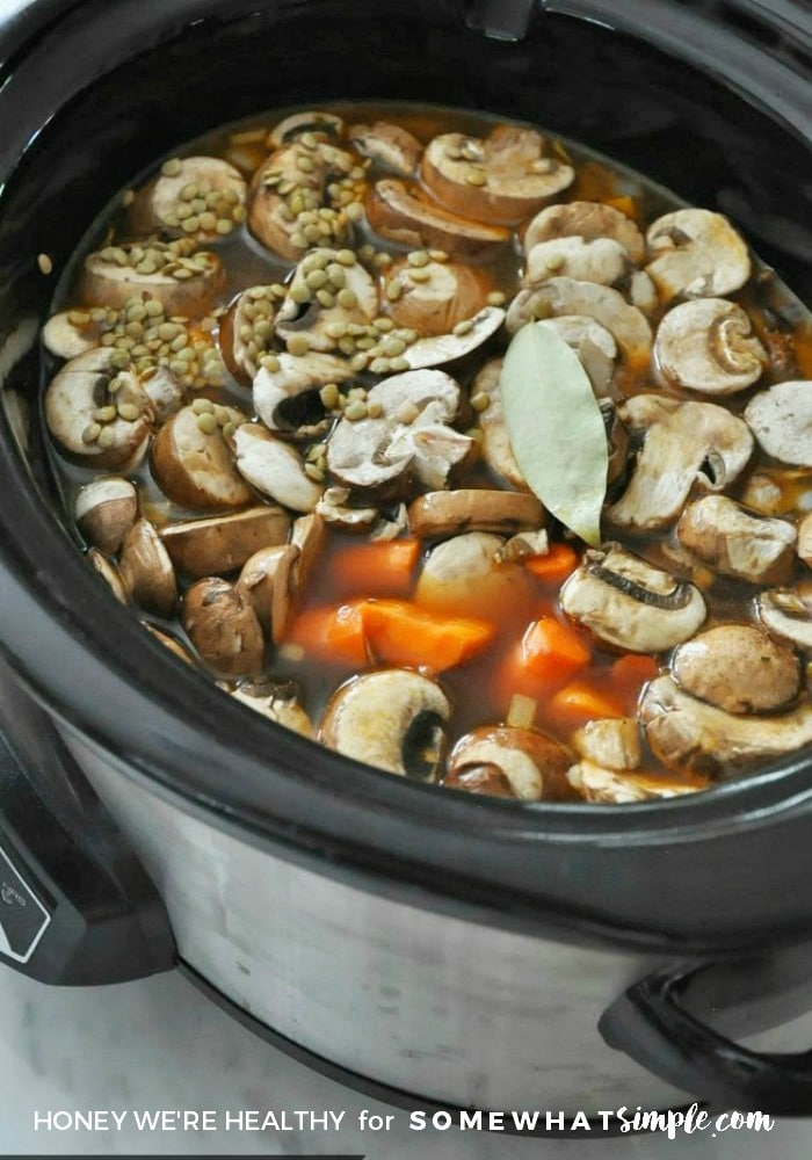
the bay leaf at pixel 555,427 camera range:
0.61 m.
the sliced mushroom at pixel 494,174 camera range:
0.69 m.
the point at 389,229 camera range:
0.67 m.
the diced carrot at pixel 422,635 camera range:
0.58 m.
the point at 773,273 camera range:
0.68 m.
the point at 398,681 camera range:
0.56 m.
